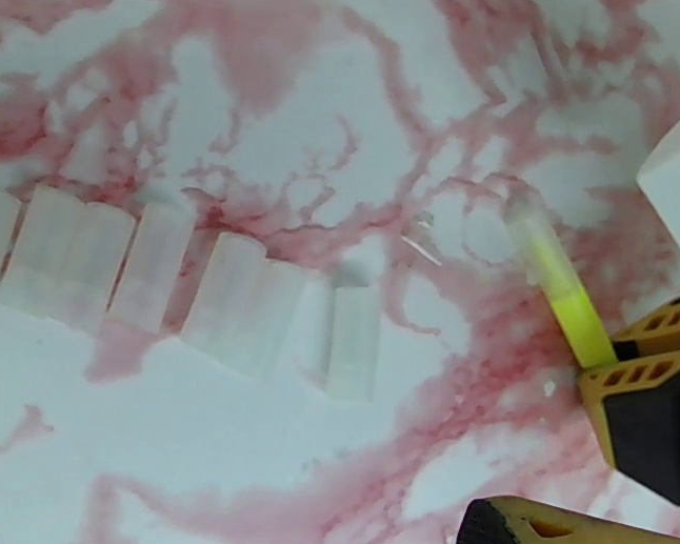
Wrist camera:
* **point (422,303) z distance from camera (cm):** 24.8
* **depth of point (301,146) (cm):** 23.2
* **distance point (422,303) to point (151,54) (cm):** 12.3
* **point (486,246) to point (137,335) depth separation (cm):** 5.7
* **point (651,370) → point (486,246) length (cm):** 7.8
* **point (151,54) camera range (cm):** 21.1
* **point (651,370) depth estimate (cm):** 23.3
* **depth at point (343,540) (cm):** 23.0
